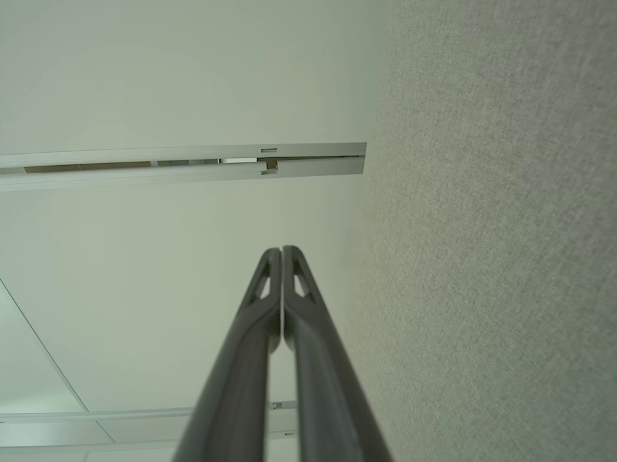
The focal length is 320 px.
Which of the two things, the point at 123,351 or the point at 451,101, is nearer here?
the point at 451,101

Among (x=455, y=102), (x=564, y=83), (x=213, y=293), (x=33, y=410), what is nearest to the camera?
(x=564, y=83)

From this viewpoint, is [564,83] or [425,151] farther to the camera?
[425,151]

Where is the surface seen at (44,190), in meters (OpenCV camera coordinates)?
(-0.623, -0.096, 0.690)

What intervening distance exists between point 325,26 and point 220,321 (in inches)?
32.61

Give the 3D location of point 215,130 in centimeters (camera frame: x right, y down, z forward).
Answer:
(-19.9, -21.6, 67.6)

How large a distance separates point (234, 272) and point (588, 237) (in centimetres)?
82.1

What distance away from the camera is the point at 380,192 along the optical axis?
35.9cm

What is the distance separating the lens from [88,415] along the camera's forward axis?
118.5 cm

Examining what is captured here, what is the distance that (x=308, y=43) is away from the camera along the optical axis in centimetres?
61.4

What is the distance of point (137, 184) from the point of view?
0.714 m

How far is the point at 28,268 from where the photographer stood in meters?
0.796

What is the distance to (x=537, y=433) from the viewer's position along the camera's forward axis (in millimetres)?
170

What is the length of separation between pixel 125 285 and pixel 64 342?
1.187 ft

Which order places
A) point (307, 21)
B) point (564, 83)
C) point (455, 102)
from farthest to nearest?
point (307, 21), point (455, 102), point (564, 83)

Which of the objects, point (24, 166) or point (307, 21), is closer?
point (307, 21)

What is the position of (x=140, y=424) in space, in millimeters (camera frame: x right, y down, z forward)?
(-693, 807, 1252)

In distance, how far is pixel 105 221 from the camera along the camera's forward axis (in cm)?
75.3

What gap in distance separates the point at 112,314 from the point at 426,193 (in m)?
0.994

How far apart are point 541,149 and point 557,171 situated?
1.4 centimetres

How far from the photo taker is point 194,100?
638mm

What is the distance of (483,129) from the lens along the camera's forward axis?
19.6 centimetres

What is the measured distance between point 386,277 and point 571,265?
197mm
